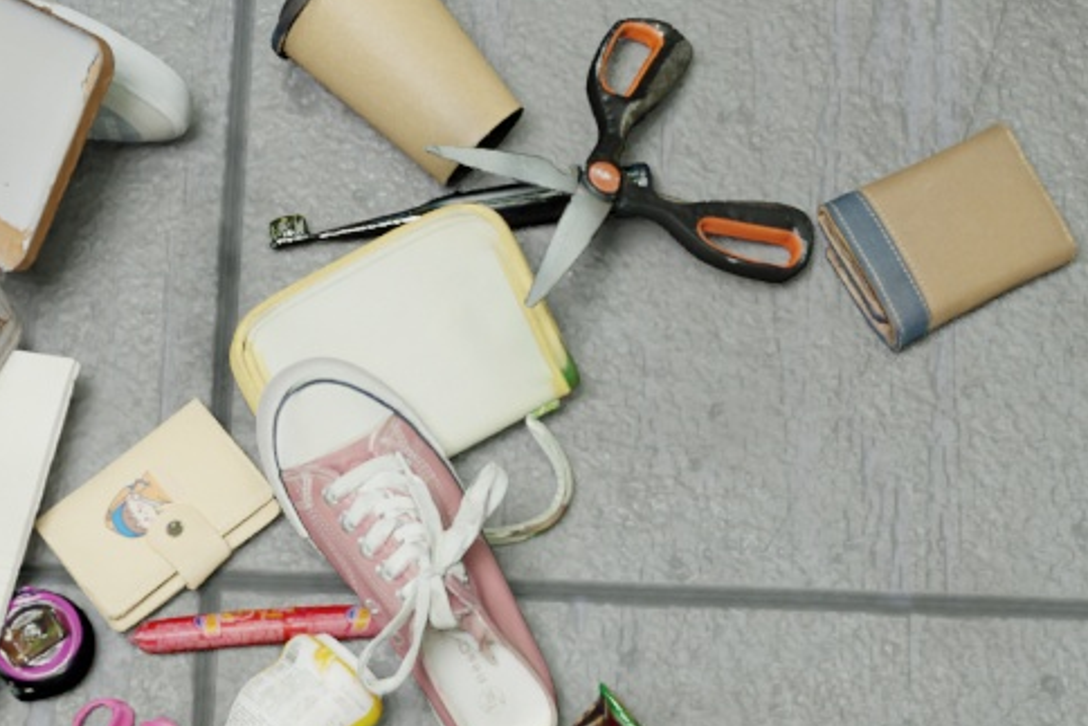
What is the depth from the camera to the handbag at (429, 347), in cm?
111.3
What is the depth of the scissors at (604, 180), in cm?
110.6
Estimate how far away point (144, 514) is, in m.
1.107
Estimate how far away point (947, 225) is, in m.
1.103
